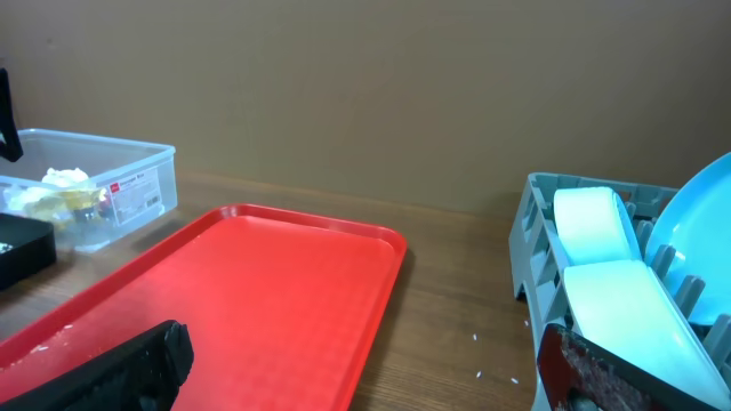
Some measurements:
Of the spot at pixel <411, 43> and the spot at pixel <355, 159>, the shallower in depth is the spot at pixel <411, 43>.
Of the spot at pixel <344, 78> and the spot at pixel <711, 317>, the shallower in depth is the spot at pixel <711, 317>.
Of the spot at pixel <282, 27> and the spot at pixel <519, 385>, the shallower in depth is the spot at pixel <519, 385>.
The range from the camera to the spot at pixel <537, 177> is 50.1 centimeters.
